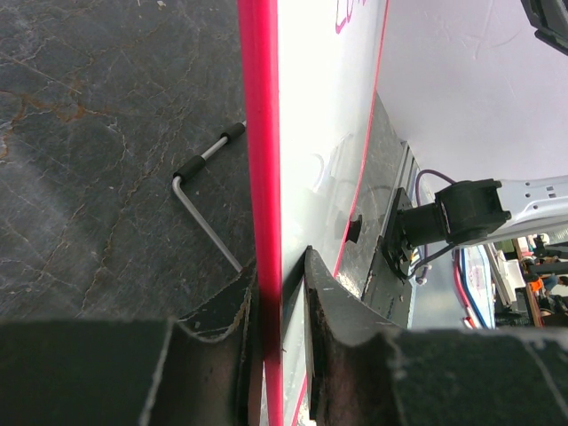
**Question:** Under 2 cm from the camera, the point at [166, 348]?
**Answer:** No.

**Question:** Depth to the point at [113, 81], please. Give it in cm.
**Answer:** Approximately 21.6 cm.

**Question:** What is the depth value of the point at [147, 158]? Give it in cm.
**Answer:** Maybe 22.2 cm.

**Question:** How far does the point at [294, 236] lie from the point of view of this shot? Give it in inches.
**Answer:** Its depth is about 4.7 in.

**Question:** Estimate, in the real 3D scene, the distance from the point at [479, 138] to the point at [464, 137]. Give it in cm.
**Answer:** I'd say 3.1 cm.

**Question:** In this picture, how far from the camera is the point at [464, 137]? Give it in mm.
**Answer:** About 758 mm from the camera.

